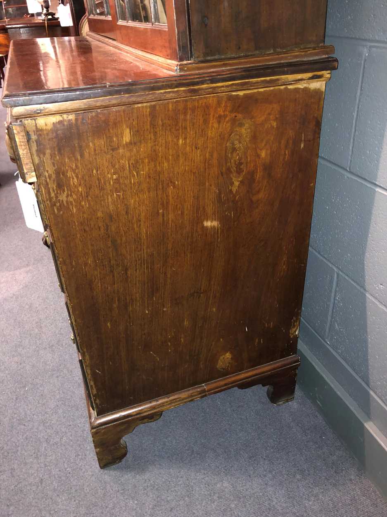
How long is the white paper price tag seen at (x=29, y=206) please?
10.0 cm

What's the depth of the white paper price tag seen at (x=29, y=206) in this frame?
108.0 cm

